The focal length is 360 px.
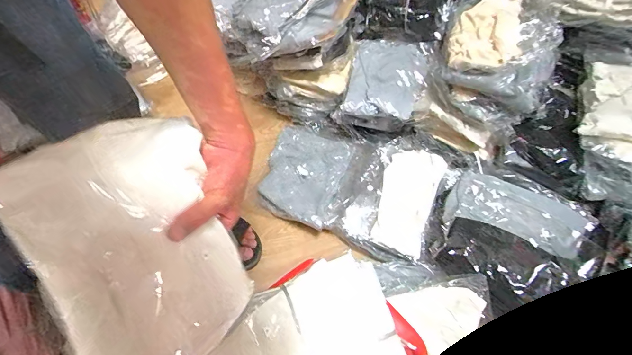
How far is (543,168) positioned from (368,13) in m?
0.559

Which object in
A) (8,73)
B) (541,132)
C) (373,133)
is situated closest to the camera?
(8,73)

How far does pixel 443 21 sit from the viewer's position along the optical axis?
0.843 meters

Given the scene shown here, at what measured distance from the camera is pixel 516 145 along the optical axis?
0.778 meters

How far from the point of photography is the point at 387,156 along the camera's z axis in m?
0.831

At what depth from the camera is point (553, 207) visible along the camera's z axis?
70.2 centimetres

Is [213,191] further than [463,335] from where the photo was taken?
No

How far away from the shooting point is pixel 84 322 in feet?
1.114

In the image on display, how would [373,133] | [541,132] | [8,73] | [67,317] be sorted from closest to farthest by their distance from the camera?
[67,317]
[8,73]
[541,132]
[373,133]

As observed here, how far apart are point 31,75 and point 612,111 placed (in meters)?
0.972

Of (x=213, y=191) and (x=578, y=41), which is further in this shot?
(x=578, y=41)

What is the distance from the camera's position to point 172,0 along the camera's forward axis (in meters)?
0.321

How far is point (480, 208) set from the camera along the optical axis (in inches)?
28.01

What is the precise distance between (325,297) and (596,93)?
0.727m

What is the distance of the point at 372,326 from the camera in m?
0.460

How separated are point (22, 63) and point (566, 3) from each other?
952 millimetres

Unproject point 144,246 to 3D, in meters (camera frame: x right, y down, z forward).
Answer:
(-0.167, 0.067, 0.349)

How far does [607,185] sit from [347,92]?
22.06 inches

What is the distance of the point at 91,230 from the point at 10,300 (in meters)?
0.472

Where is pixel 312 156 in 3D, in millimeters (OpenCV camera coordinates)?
(-8, -53, 895)

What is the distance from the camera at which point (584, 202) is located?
74.5 cm

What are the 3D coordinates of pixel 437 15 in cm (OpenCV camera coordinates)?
(28.8, -38.6, 85.3)

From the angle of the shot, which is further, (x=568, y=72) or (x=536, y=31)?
(x=568, y=72)
